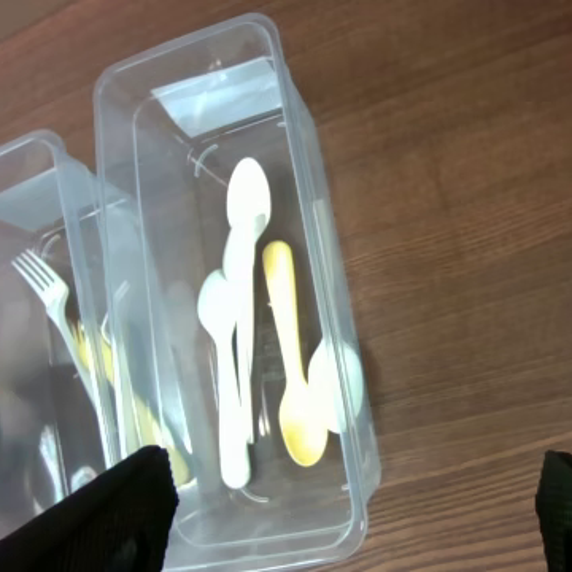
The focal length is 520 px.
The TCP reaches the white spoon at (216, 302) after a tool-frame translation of 0.106 meters left, 0.103 meters down and 0.276 meters forward.
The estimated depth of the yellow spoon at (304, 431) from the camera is 0.347 meters.
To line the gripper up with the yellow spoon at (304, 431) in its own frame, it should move 0.035 meters left and 0.163 meters down.
